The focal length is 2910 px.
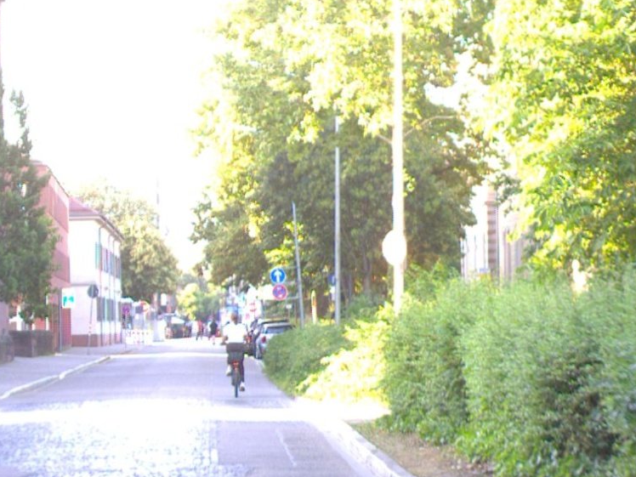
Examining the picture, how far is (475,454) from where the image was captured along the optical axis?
32.6 m

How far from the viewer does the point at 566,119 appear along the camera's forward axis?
41826mm

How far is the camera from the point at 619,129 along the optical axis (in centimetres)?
4064

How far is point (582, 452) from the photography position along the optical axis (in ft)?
78.4

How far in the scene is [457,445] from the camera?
3422cm

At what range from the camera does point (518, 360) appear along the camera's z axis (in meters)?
28.8

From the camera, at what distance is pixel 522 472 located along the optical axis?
2584 cm

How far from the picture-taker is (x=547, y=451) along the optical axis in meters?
25.3

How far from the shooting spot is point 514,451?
1128 inches
